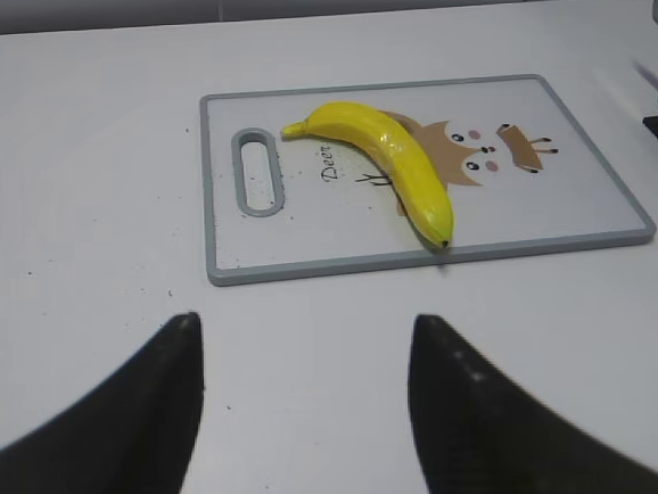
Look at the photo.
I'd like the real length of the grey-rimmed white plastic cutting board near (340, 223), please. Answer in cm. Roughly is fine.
36
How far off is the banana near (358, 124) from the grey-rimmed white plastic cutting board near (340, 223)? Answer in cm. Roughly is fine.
10
